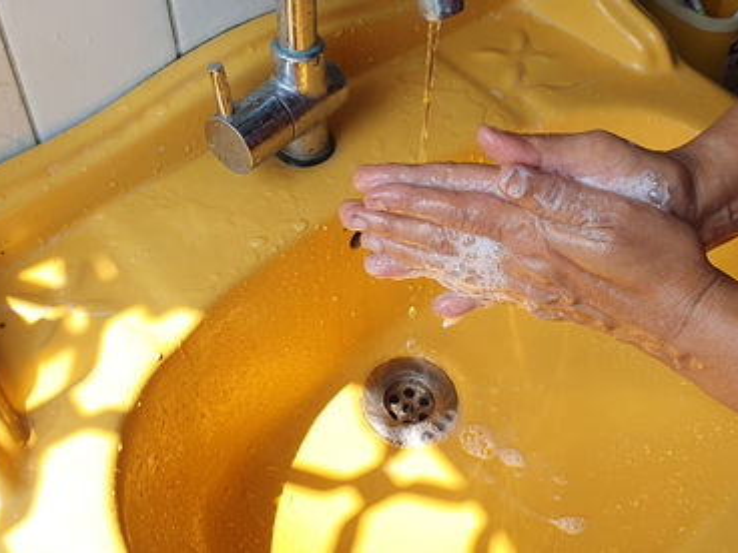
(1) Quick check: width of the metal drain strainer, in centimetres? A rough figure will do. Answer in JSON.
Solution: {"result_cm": 6}
